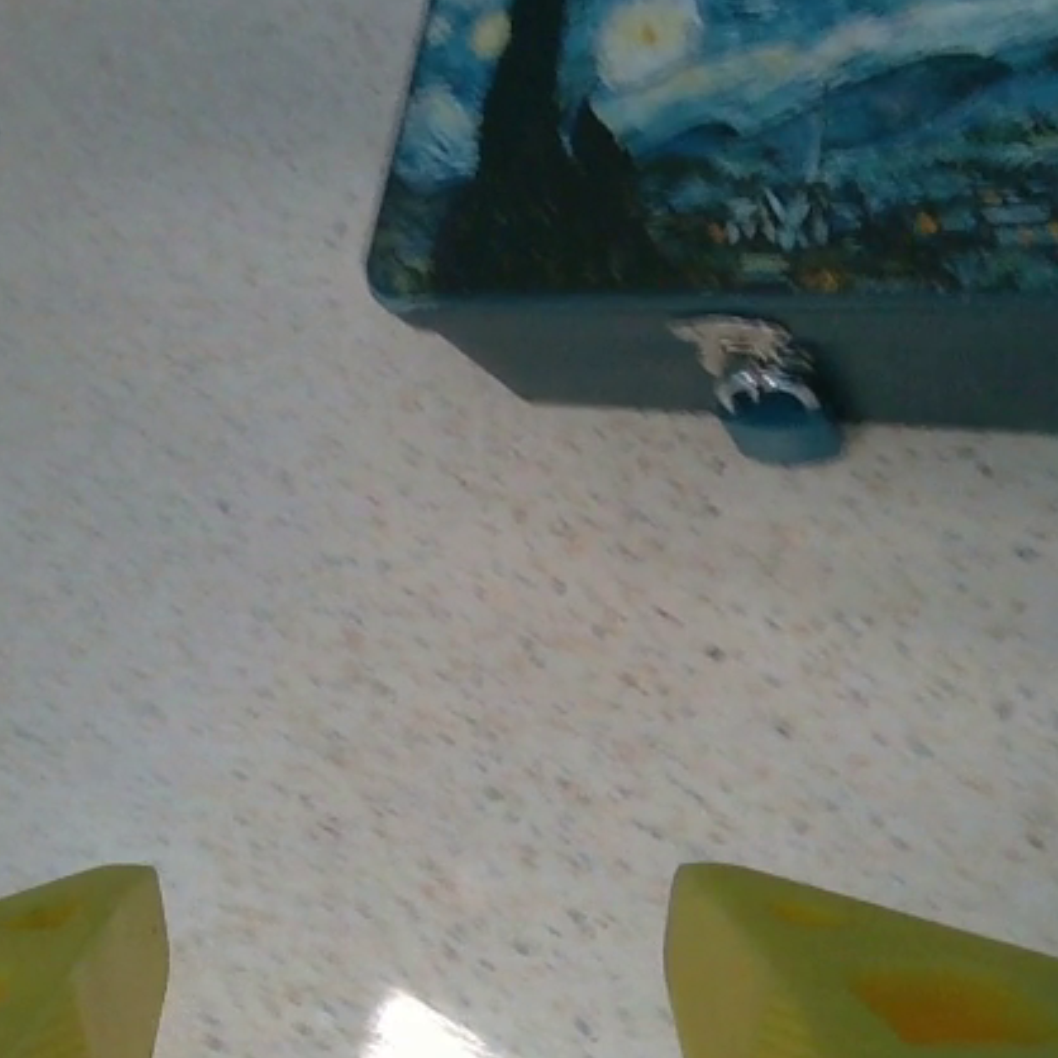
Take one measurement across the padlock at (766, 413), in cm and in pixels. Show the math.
Actual span ~ 2.4 cm
Edge pixels: (717, 413), (828, 413)
Span in the image = 828 - 717 = 111 px
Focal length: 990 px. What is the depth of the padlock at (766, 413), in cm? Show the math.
Distance from the camera = focal length * actual span / span in the image = 990 * 2.4 / 111 = 21.4 cm
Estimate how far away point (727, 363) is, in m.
0.212
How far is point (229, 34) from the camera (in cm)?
40.5
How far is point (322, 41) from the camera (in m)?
0.372
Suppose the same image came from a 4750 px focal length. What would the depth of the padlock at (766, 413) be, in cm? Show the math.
Distance from the camera = focal length * actual span / span in the image = 4750 * 2.4 / 111 = 102.7 cm
